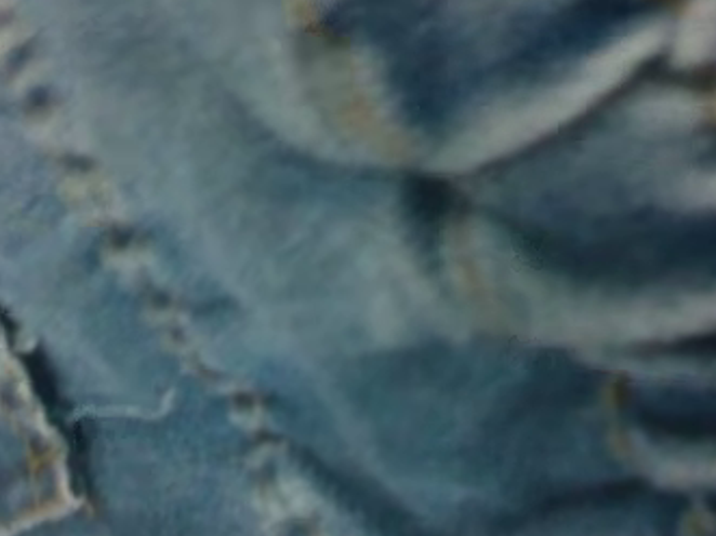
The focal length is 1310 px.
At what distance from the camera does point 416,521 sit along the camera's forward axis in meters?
0.137

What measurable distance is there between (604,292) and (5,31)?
74mm

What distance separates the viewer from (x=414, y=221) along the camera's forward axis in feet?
0.416

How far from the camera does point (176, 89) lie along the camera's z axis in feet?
0.447

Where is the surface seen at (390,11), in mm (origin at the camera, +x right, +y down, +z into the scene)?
(3, -23, 119)

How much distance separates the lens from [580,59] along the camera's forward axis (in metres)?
0.113

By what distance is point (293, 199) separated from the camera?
0.431 ft

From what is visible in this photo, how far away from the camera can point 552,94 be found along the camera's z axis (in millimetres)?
115

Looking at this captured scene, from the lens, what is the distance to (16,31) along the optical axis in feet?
0.484

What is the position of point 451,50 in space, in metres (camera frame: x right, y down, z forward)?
(0.008, -0.019, 0.117)

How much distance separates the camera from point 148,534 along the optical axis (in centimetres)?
16.4

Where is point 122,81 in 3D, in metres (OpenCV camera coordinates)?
(-0.025, -0.020, 0.140)

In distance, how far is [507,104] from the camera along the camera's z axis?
0.117 meters
